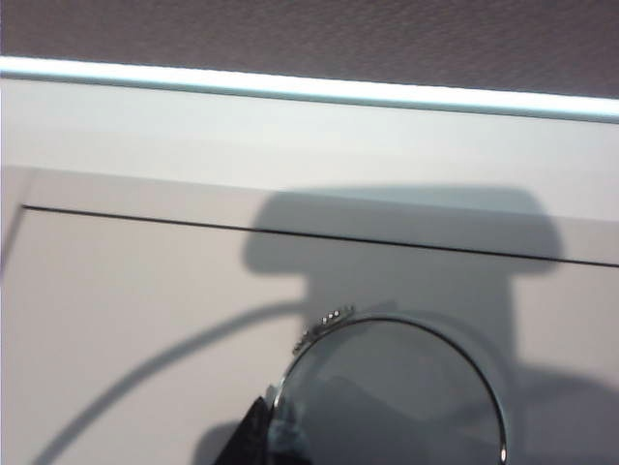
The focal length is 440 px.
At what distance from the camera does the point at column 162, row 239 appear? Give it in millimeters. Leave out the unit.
133
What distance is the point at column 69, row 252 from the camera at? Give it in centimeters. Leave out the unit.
13.3
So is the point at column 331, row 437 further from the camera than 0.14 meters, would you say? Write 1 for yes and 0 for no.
0
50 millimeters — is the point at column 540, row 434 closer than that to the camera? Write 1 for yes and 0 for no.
0
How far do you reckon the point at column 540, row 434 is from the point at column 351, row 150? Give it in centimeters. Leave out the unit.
9.4
